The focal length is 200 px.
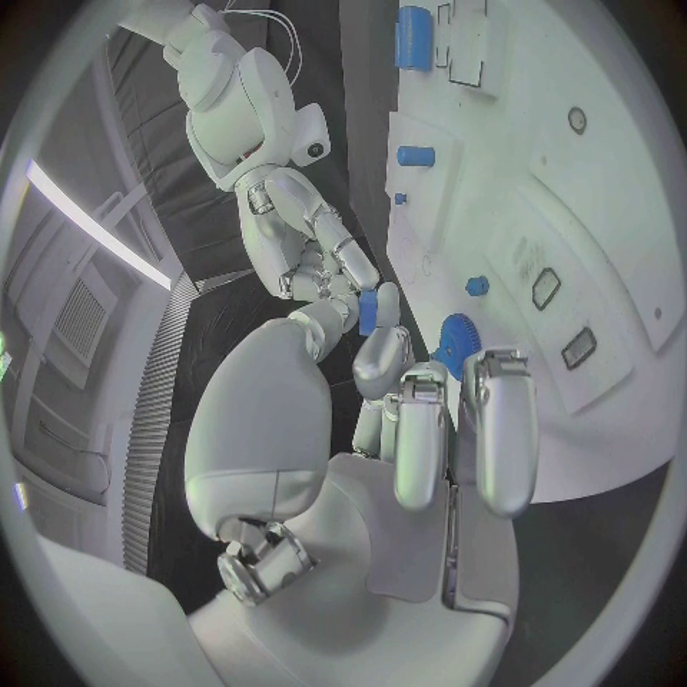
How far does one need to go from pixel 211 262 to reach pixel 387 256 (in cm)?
124.7

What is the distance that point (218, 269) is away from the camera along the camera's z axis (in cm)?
113.2

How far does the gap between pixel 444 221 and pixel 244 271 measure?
132.8 cm

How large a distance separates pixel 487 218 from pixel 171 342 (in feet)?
5.667

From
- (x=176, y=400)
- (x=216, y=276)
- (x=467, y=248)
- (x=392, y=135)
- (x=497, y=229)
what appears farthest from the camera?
(x=216, y=276)

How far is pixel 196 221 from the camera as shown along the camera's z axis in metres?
0.898

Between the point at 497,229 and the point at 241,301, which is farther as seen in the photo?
the point at 241,301

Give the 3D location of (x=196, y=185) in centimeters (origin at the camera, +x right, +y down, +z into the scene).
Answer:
(-83.4, -71.6, 76.6)

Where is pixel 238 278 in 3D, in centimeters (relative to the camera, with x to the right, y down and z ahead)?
(-72.6, -35.9, 117.9)

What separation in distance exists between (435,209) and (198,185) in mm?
1248

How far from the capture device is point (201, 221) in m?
0.907

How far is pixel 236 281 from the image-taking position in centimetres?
116.8

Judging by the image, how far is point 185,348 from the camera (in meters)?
1.019

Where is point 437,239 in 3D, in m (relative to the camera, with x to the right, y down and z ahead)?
(0.108, -0.098, 0.200)

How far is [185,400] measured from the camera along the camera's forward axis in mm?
860

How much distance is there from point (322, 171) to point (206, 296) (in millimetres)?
1039

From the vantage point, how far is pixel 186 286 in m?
1.374

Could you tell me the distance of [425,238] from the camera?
219mm

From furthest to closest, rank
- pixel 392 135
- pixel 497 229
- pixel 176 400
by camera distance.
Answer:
pixel 176 400
pixel 392 135
pixel 497 229

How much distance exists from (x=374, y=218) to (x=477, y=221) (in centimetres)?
34.8

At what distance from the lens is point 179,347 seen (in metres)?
1.067

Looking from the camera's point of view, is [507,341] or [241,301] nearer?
[507,341]

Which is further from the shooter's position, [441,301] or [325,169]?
[325,169]
